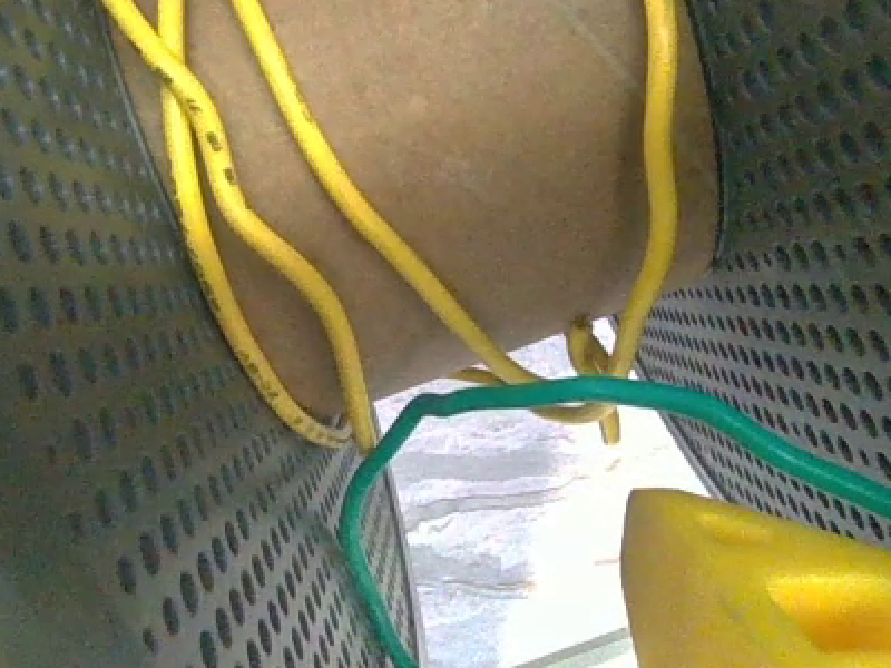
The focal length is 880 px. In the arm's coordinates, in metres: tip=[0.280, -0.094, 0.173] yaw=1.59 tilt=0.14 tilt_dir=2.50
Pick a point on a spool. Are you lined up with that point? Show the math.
Spool: at (422, 54)
Going straight down, the gripper lands at: (349, 149)
Gap right in the image ≈ 0.007 m
Gap up in the image ≈ 0.045 m
Image right, in the arm's axes = (cos(yaw), sin(yaw)) = (cos(1.59), sin(1.59)) = (-0.019, 1.000)
Image up, in the arm's axes = (-sin(yaw), cos(yaw)) = (-1.000, -0.019)
Move = gap right · image right + gap up · image up = 0.007 · (-0.019, 1.000) + 0.045 · (-1.000, -0.019) = (-0.045, 0.006) m
New position = tip + move = (0.280, -0.094) + (-0.045, 0.006) = (0.235, -0.088) m
Distance to move = √((-0.045)² + 0.006²) = 0.045 m
Lined up (within 0.02 m)? 0.045 ≥ 0.02, so no
